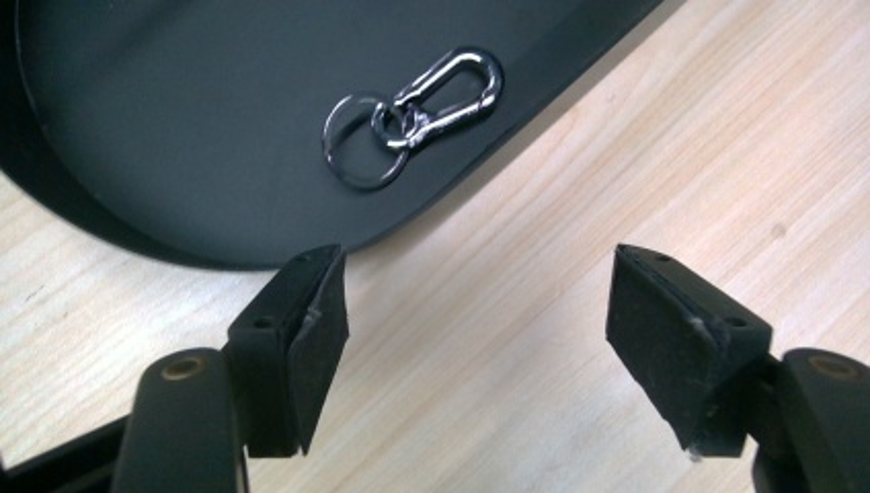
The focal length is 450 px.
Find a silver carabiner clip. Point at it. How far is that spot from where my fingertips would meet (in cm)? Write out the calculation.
Where the fingertips would meet: pixel (473, 276), depth ~ 11.4 cm
Silver carabiner clip: pixel (421, 126), depth ~ 15.1 cm
Forward = object depth - fingertip depth = 15.1 - 11.4 = 3.7 cm
Right of the fingertips ~ -1.4 cm
Down from the fingertips ~ -4.8 cm
Distance = sqrt(forward**2 + right**2 + down**2) = sqrt(3.7**2 + (-1.4)**2 + (-4.8)**2) = 6.2 cm
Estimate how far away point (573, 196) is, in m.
0.162
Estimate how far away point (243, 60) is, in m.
0.147
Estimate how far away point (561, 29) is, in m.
0.161
